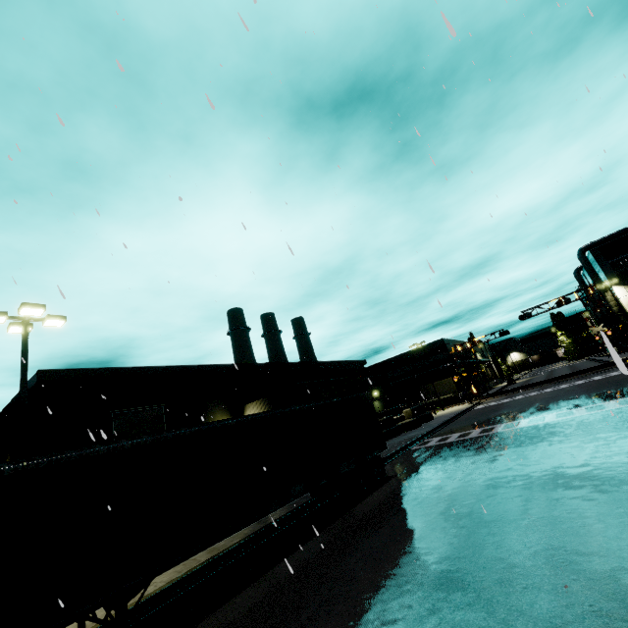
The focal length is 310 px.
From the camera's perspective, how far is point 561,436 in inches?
519

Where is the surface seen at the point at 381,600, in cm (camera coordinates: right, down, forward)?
(121, 515, 566)

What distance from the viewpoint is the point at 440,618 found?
4.77 meters

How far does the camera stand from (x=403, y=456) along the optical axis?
63.0ft

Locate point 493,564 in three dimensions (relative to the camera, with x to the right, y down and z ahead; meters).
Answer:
(3.26, 4.57, 5.72)

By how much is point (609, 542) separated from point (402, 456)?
14.7 meters

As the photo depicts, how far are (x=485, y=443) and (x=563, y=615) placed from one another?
13.6m

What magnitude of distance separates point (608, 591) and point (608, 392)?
2246cm

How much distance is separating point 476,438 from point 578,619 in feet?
51.9

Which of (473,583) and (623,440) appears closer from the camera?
(473,583)

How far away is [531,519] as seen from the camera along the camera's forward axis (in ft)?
22.8

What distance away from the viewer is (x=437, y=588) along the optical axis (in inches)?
217

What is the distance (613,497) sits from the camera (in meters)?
6.88

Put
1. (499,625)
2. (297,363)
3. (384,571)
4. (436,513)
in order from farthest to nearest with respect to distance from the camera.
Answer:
(297,363) > (436,513) > (384,571) > (499,625)

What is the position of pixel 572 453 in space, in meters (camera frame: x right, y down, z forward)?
(8.67, 4.69, 10.53)

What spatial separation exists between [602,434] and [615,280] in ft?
139

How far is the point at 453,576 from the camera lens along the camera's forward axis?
5719 millimetres

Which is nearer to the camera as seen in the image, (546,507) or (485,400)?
(546,507)

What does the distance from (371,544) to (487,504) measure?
329 centimetres

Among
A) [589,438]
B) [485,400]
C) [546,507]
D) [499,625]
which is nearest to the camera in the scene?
[499,625]

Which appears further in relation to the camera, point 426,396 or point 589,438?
point 426,396

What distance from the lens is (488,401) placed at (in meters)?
40.4

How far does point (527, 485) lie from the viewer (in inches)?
353
